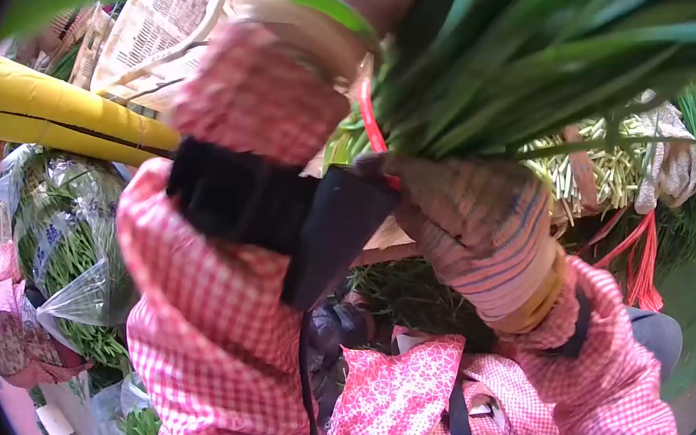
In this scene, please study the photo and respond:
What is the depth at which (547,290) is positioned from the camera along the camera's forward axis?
0.406 ft

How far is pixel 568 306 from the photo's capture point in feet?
0.418

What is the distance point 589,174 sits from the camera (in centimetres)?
27.3

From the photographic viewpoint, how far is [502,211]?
0.343 feet

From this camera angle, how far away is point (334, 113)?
0.368 ft

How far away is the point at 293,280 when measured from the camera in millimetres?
127

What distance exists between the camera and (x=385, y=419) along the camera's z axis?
29.0cm

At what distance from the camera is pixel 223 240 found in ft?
0.355

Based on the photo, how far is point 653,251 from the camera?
1.013ft

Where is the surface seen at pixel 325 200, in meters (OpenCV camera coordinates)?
(-0.010, -0.007, 0.121)
